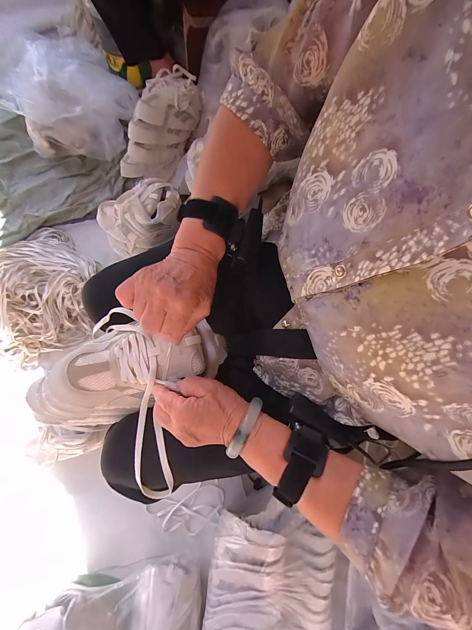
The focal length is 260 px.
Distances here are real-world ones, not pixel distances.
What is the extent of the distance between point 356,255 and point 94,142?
3.349 ft

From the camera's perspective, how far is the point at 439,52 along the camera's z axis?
0.15 metres

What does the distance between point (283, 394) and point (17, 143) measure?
1234 mm

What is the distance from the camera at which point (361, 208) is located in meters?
0.19

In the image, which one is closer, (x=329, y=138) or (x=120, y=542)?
(x=329, y=138)

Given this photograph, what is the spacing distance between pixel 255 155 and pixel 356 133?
118mm

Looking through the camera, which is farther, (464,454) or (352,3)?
(352,3)

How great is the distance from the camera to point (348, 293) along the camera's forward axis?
192 mm

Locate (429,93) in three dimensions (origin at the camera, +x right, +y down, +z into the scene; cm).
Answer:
(11.1, -12.8, 15.1)

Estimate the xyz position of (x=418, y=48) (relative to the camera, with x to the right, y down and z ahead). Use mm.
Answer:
(107, -155, 153)

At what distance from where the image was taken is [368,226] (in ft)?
0.61

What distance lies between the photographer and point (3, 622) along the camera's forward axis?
0.62m

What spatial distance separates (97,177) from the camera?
2.962 ft

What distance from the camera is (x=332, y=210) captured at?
205 mm

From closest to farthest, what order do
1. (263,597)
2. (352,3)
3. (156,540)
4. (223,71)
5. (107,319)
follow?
(352,3) < (107,319) < (263,597) < (156,540) < (223,71)

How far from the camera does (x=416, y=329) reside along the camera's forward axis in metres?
0.16

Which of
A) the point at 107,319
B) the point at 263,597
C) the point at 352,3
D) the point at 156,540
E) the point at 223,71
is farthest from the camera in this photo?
the point at 223,71

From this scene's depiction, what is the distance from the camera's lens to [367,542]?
0.20 meters

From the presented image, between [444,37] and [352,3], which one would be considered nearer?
[444,37]

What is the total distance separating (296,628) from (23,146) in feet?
5.00

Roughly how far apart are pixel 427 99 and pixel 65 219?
3.211 ft

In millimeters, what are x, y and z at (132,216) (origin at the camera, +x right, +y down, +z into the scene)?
(-206, -197, 520)

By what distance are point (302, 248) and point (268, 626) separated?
718 mm
